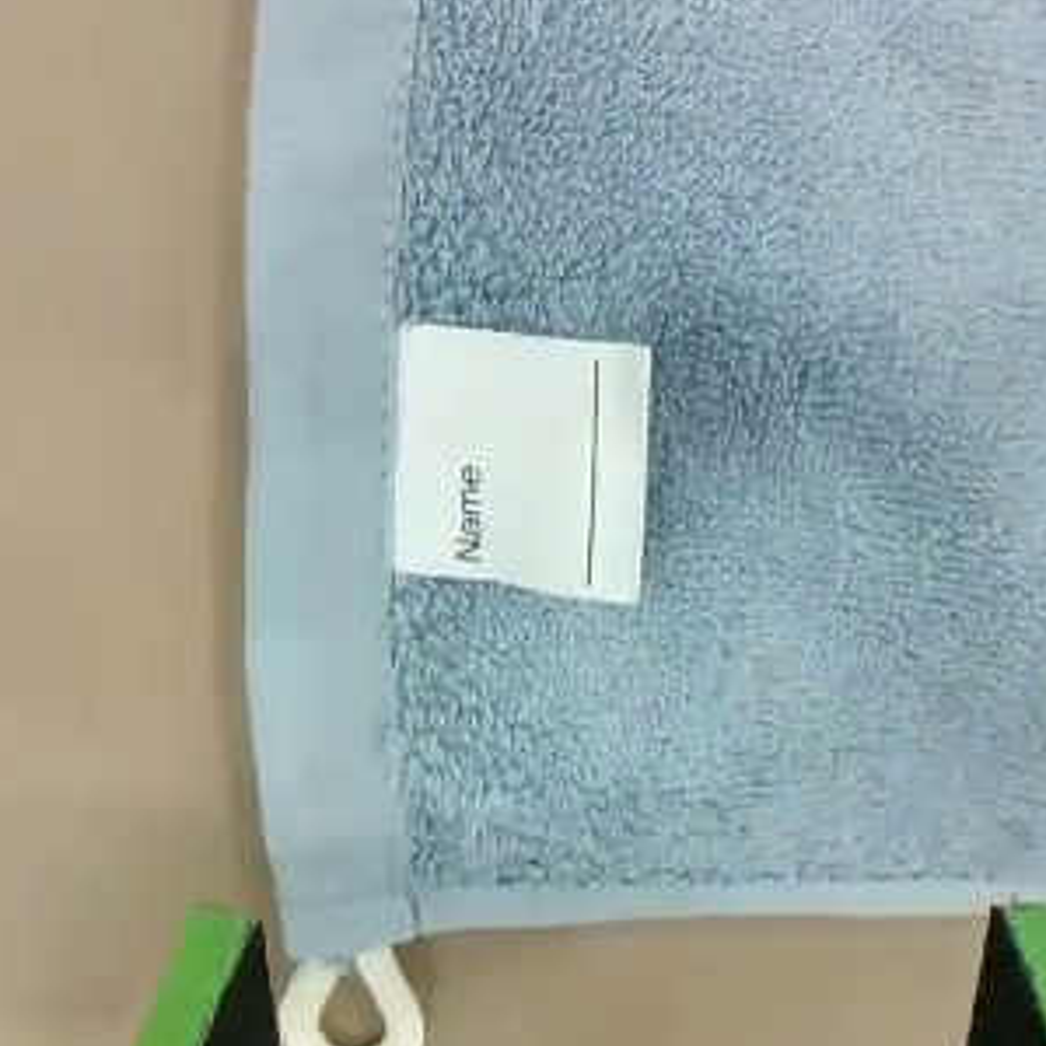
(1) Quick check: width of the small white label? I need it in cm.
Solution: 3.1 cm
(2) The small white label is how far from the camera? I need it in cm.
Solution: 15.8 cm
